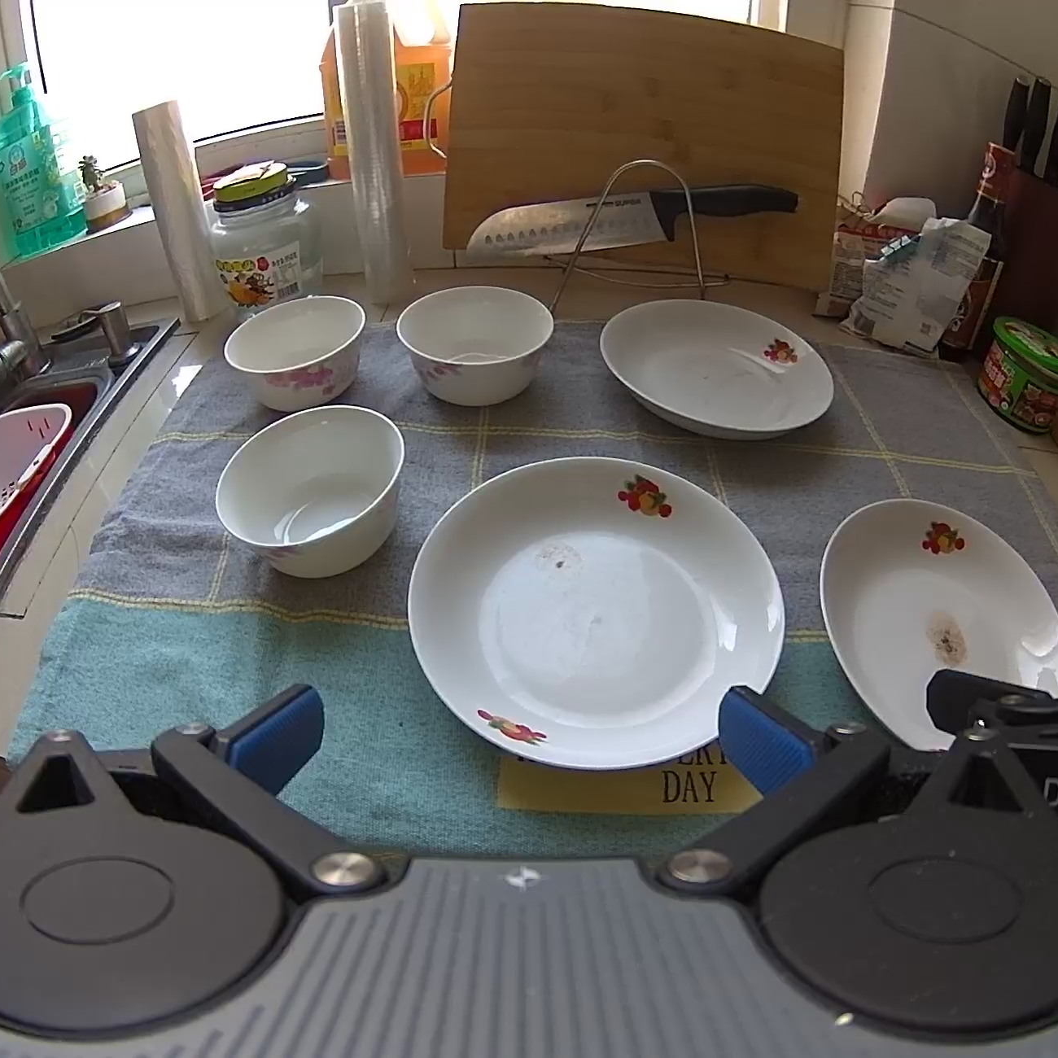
Can you tell how far the towel is from the camera, in cm?
It's roughly 30.2 cm from the lens.
Can you tell how far the back-middle bowl is from the camera, in cm?
It's roughly 46.2 cm from the lens.
Can you tell how far the wooden cutting board is from the camera, in cm?
It's roughly 44.1 cm from the lens.
Looking at the picture, what's the actual width of the back-middle bowl, in cm?
roughly 10.3 cm
The back-middle bowl at (x=475, y=343) and the towel at (x=204, y=652): distance, in cm?
About 30.7 cm.
